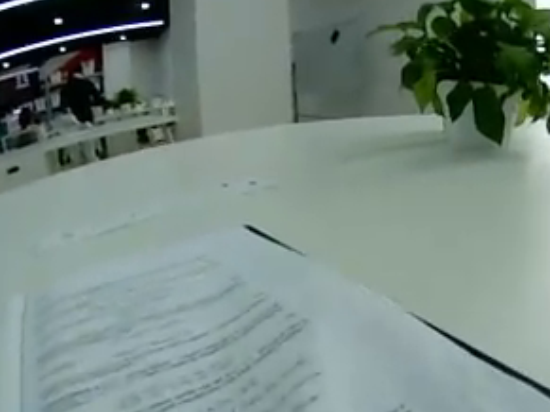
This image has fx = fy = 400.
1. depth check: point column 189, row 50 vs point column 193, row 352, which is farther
Point column 189, row 50 is deeper.
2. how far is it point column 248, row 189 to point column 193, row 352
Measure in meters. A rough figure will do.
Just about 0.31 meters.
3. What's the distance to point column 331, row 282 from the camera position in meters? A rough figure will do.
0.23 meters, roughly.
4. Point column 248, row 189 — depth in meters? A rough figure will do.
Somewhere near 0.48 meters.
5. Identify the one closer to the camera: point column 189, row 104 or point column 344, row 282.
It's point column 344, row 282.
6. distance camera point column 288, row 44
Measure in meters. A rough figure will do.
Roughly 2.91 meters.
